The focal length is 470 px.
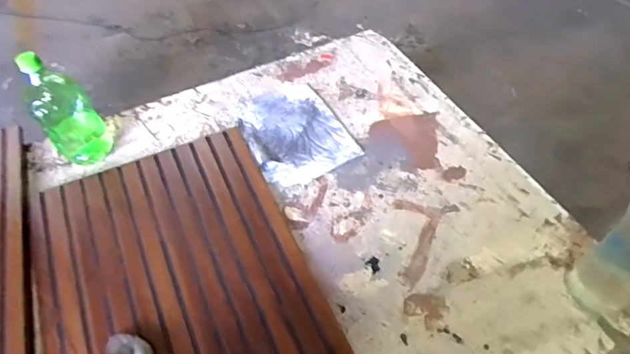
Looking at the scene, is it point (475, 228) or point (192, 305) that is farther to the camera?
point (475, 228)

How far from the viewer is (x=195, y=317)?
65.2 cm

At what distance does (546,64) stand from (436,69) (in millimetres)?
648

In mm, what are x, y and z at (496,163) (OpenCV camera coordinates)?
(327, -23, 833)

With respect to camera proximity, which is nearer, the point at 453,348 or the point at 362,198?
the point at 453,348

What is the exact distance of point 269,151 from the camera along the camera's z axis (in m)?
0.849

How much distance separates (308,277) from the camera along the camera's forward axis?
2.289 ft

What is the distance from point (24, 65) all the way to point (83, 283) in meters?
0.341

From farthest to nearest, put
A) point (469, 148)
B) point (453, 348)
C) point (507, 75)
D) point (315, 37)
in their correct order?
point (315, 37) > point (507, 75) > point (469, 148) > point (453, 348)

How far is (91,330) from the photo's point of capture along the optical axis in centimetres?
63.4

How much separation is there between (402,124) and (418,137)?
4.3cm

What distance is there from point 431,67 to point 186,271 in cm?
180.0

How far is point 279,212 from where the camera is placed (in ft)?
2.533

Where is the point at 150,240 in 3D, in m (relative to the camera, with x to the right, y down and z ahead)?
(-0.253, 0.098, 0.731)

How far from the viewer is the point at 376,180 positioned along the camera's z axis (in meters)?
0.808

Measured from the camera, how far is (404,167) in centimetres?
82.4

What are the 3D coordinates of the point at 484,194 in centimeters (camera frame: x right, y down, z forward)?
(29.0, 3.0, 79.1)

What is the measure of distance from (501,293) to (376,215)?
0.725ft

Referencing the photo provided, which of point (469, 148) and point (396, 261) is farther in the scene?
point (469, 148)

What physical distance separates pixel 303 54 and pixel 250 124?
0.241 m

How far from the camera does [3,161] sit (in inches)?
30.65

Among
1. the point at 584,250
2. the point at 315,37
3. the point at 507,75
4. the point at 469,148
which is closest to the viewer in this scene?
the point at 584,250

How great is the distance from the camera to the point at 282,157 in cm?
84.5
